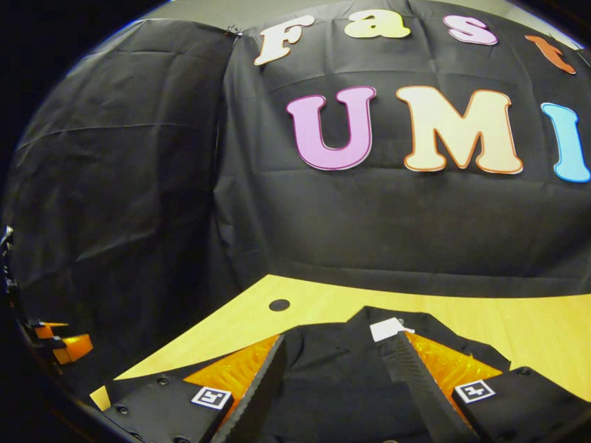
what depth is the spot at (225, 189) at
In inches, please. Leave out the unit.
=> 36.3
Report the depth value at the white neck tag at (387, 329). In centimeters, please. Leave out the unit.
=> 38.5
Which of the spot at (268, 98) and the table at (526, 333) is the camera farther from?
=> spot at (268, 98)
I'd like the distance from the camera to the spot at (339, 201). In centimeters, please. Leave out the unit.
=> 74.1
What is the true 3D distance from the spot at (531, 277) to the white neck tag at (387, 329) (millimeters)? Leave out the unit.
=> 569
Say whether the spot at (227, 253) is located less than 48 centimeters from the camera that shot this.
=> No
